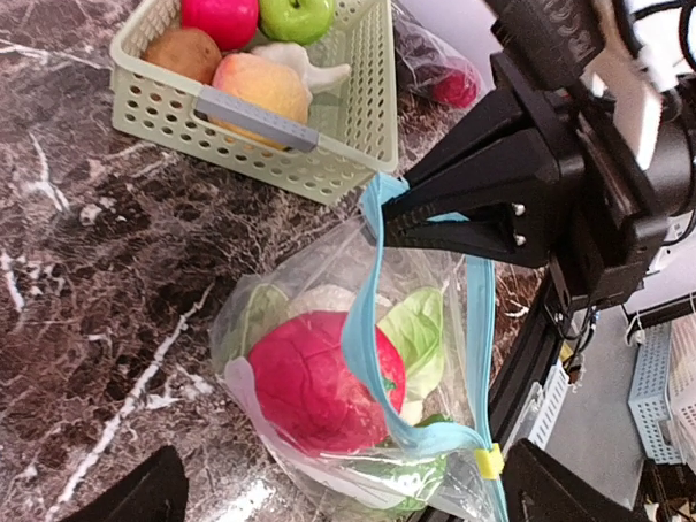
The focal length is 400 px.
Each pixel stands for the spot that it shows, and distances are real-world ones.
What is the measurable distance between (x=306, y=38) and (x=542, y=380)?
459mm

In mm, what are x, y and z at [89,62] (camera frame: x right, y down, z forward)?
(-214, -165, 250)

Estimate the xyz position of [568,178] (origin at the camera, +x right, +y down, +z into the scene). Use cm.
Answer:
(7.0, -2.6, 11.0)

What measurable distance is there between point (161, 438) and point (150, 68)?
0.718ft

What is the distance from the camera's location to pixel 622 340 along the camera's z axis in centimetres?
63.8

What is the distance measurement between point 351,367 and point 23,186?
0.802 feet

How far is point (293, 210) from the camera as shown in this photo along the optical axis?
0.315 metres

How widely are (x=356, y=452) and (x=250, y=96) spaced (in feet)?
0.725

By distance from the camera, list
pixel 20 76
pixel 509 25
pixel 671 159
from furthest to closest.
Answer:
1. pixel 20 76
2. pixel 671 159
3. pixel 509 25

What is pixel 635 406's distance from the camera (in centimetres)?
56.6

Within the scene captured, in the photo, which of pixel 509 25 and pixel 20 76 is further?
pixel 20 76

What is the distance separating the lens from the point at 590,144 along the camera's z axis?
11.1cm

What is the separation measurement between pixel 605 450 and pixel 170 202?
673 mm

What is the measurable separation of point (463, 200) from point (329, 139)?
13.9 cm

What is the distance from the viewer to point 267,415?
5.50 inches

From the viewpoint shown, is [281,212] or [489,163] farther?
[281,212]

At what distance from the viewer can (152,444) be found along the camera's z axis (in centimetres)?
19.9

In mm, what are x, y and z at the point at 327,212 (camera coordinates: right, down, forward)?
(-18, -41, 334)

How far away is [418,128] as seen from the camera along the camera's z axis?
1.509 feet

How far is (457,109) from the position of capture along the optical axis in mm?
540

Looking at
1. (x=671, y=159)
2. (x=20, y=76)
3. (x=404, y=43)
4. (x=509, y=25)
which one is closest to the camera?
(x=509, y=25)

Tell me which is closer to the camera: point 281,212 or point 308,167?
point 308,167

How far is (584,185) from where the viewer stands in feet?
0.381
